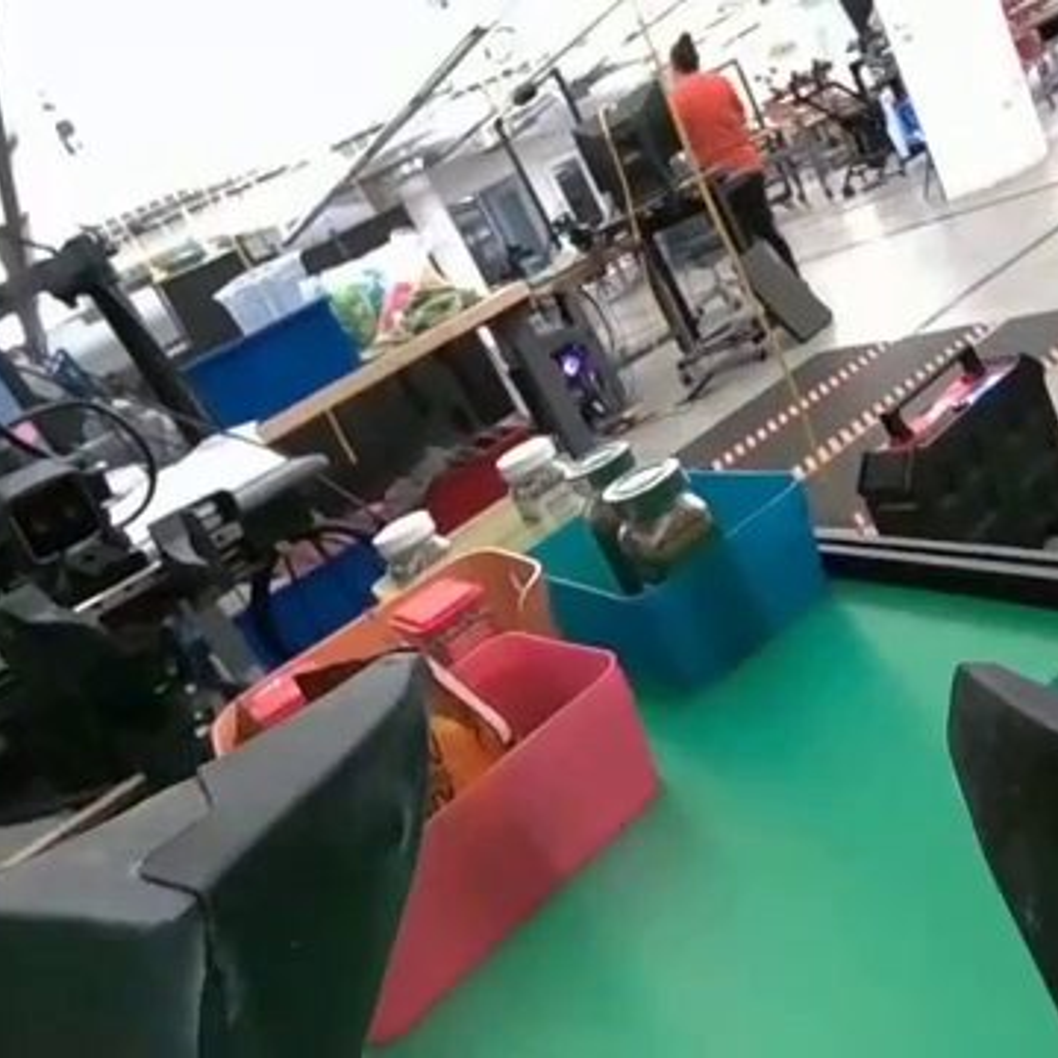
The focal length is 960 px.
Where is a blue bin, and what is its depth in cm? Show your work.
Location: (260, 371)
Edge pixels: (257, 334), (292, 405)
Span in pixels = √((292 - 257)² + (405 - 334)²) = 79 px
Physical span ≈ 19.9 cm
Distance = focal length × physical span / span in pixels = 960 × 19.9 / 79 = 241.8 cm
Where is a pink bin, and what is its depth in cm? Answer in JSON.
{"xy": [542, 812], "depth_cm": 39.9}
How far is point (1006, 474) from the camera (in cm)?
205.6
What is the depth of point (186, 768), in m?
0.70
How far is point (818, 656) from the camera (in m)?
0.48
